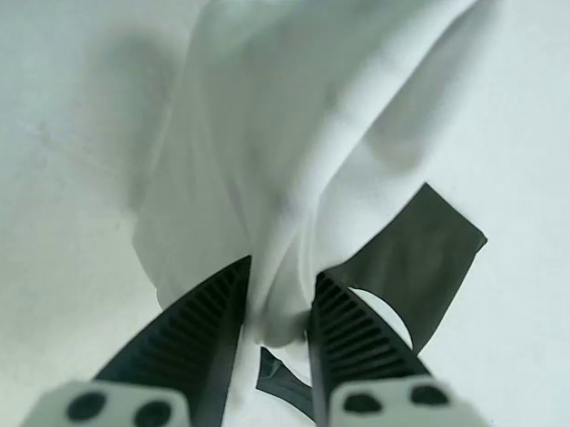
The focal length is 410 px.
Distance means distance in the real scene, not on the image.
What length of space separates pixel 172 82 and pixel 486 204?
0.780ft

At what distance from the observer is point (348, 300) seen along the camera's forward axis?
0.110 metres

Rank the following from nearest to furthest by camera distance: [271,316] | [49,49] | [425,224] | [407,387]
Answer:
[407,387] < [271,316] < [49,49] < [425,224]

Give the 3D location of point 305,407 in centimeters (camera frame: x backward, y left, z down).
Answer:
(-28.5, -1.4, 13.5)

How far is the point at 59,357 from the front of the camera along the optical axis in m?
0.246

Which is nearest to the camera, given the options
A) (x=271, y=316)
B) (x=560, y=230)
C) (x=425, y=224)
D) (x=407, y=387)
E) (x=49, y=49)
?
(x=407, y=387)

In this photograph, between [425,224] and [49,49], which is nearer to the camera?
[49,49]

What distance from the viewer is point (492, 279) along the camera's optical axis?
321mm

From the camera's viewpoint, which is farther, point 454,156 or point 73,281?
point 454,156

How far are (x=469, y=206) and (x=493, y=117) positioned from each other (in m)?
0.066

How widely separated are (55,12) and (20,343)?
18.4cm

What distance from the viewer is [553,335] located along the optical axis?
1.144ft

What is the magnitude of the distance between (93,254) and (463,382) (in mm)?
294

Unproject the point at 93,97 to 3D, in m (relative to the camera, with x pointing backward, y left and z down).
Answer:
(-0.228, 0.105, -0.064)

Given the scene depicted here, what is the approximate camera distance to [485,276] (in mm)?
318

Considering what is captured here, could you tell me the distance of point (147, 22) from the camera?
0.748ft

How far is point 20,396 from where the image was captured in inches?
9.58

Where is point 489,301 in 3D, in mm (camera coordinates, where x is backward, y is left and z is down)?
(-324, -163, 70)

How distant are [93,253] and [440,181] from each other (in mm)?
233

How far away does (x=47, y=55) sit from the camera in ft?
0.717

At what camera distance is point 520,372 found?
34.6 cm

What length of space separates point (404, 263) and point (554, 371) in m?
0.207

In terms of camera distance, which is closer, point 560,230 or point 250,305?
point 250,305
